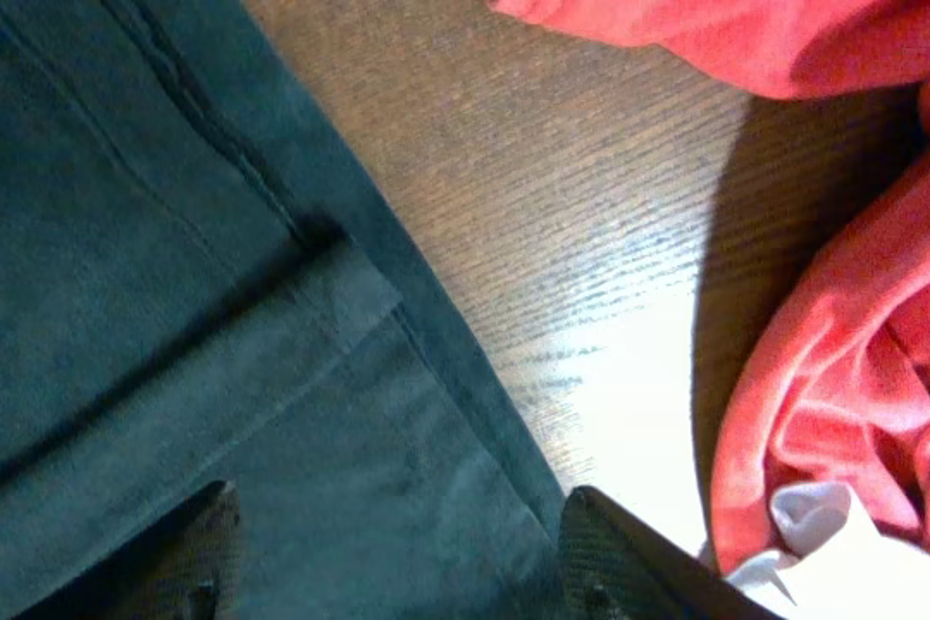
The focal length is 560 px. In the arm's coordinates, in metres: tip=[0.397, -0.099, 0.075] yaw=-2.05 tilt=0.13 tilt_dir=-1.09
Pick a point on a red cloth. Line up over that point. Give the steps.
Red cloth: pixel (843, 403)
Going straight down, the gripper lands at: (380, 334)
Offset right in the image ≈ 0.150 m
Offset up in the image ≈ -0.022 m
Image right, in the arm's axes = (cos(yaw), sin(yaw)) = (cos(-2.05), sin(-2.05)) = (-0.461, -0.887)
Image up, in the arm's axes = (-sin(yaw), cos(yaw)) = (0.887, -0.461)
Move = offset right * image right + offset up * image up = 0.150 * (-0.461, -0.887) + (-0.022) * (0.887, -0.461) = (-0.089, -0.123) m
Goal = tip + move = (0.397, -0.099) + (-0.089, -0.123) = (0.308, -0.222) m
Distance to move = sqrt((-0.089)^2 + (-0.123)^2) = 0.152 m
Lined up already (within 0.02 m)? 0.152 >= 0.02, so no
